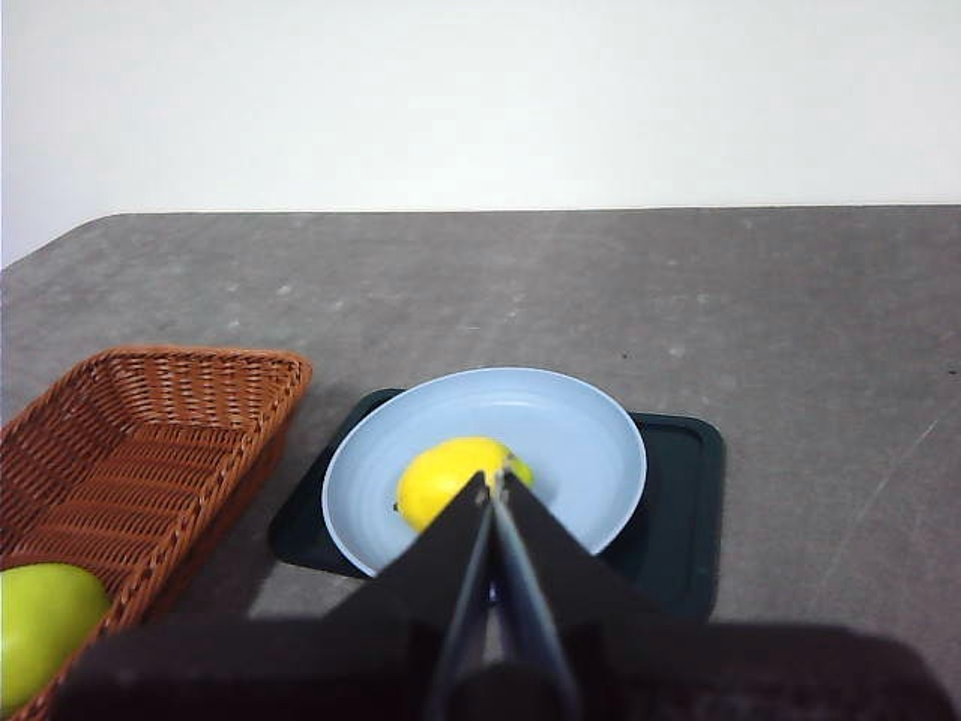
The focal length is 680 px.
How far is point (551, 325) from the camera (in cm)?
58.8
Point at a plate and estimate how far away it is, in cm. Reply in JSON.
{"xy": [572, 428], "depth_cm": 45.0}
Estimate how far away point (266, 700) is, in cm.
5.3
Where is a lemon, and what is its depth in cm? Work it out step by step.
Location: (445, 478)
Endpoints: (397, 501), (510, 453)
Size in pixels = sqrt((510 - 397)**2 + (501 - 453)**2) = 123 px
Real size ~ 6.9 cm
Depth = focal length * real size / size in pixels = 680 * 6.9 / 123 = 38.1 cm
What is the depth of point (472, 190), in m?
0.798
